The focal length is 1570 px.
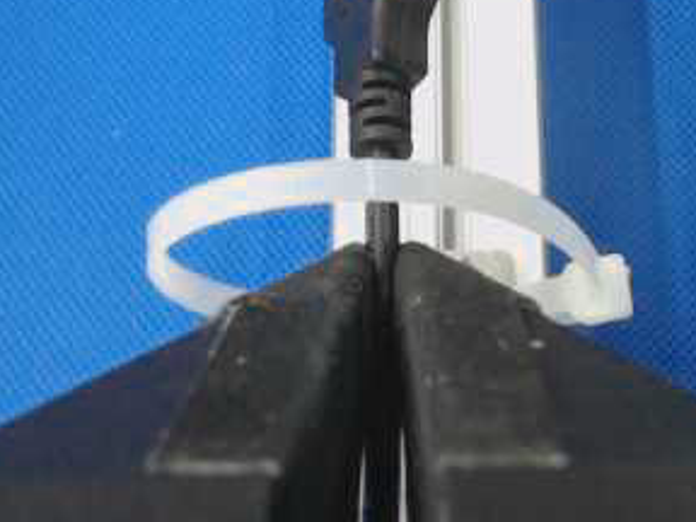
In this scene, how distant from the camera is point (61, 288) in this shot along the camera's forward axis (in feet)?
0.776

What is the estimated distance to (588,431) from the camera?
0.336 feet

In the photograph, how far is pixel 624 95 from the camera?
0.822 ft

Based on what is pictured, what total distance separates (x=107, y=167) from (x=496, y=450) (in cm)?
15.7

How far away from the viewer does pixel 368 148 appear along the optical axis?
0.153 metres

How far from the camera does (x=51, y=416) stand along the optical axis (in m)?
0.107

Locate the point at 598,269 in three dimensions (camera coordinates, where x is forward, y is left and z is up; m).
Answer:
(0.189, -0.030, -0.001)

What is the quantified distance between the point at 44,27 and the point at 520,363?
16.0 centimetres

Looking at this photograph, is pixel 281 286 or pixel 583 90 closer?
pixel 281 286

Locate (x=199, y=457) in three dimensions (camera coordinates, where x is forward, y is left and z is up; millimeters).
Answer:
(100, 9, -12)

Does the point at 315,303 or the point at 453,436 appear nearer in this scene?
the point at 453,436

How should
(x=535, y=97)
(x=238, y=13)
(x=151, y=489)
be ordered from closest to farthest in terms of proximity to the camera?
(x=151, y=489), (x=535, y=97), (x=238, y=13)

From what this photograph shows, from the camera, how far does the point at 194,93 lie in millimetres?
251

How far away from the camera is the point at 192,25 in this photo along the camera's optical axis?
25.6 centimetres

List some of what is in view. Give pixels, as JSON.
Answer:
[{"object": "wire", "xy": [380, 1]}]

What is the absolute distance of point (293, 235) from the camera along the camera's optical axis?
24.1 cm

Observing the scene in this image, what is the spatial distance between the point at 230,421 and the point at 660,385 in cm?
3.1
